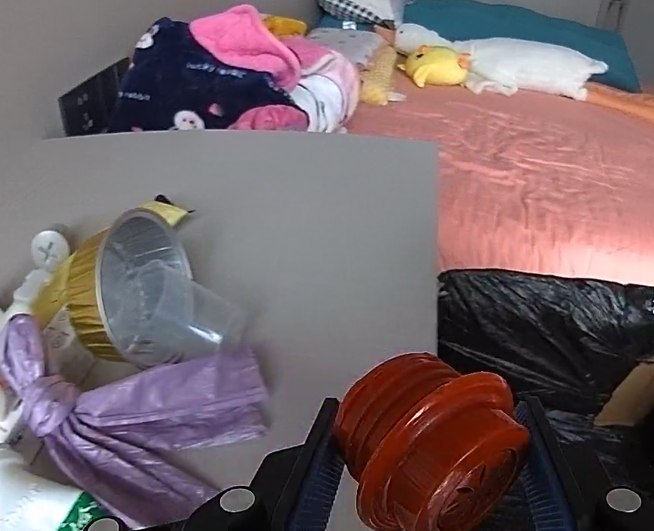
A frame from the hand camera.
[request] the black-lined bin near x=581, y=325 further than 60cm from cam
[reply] No.
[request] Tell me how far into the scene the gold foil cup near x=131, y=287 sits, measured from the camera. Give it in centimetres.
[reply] It's 25.4cm away.
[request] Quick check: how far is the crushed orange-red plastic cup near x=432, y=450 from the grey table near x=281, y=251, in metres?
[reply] Best guess: 0.236m.
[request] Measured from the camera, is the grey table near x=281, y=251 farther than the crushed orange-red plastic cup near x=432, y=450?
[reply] Yes.
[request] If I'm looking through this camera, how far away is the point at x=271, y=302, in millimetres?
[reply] Estimated at 274mm.
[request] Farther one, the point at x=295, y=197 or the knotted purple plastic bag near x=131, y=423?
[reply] I'd go with the point at x=295, y=197.
